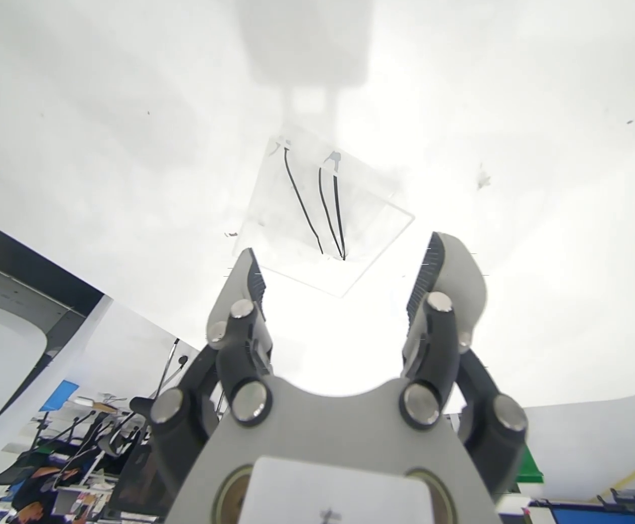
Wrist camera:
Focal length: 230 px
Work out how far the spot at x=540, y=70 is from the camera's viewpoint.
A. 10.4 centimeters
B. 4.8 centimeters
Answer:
A
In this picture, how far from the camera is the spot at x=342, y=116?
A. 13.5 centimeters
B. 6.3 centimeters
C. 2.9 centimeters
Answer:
A
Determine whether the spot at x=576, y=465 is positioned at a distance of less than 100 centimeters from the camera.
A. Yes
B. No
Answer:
B
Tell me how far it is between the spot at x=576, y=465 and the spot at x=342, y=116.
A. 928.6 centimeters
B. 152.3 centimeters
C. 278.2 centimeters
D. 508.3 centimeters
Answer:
D
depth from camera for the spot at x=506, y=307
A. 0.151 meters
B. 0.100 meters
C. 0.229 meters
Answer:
C
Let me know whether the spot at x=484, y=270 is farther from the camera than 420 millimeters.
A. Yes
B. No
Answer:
B
